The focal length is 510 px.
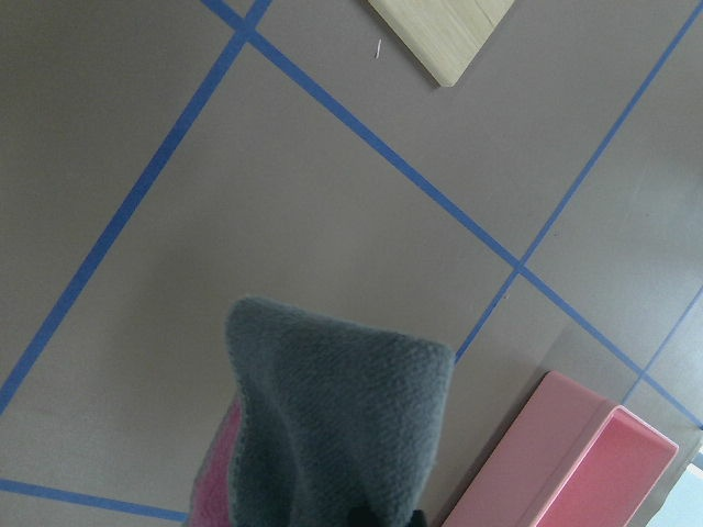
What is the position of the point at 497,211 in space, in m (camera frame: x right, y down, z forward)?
(0.155, -0.059, 0.548)

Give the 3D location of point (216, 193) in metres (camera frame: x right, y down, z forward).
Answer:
(-0.105, -0.057, 0.399)

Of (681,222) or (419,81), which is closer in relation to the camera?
(419,81)

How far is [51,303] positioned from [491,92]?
41.9 cm

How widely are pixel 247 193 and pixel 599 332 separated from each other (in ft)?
1.826

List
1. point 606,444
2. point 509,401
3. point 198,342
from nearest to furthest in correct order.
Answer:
point 198,342, point 509,401, point 606,444

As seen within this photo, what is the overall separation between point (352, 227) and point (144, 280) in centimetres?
18.3

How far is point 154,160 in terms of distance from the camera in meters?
0.369

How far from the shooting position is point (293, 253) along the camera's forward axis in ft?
1.475

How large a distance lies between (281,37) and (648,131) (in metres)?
0.477

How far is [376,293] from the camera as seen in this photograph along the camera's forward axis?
0.510m

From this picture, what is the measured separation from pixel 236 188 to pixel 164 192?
0.055 metres

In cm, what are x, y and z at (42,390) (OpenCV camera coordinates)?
(-23.5, 9.4, 38.7)

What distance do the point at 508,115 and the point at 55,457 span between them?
50.7 cm

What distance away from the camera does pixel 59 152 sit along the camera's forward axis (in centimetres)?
33.9

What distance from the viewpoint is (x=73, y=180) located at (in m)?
0.349

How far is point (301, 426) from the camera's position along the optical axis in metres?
0.147

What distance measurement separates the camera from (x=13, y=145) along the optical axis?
1.070 ft

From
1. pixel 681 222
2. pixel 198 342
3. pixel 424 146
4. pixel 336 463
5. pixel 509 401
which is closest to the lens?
pixel 336 463

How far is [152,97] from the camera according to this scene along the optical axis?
0.354 metres

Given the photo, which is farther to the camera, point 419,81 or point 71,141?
point 419,81

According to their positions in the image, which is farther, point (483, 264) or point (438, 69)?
point (483, 264)

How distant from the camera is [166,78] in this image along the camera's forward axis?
35.4 cm
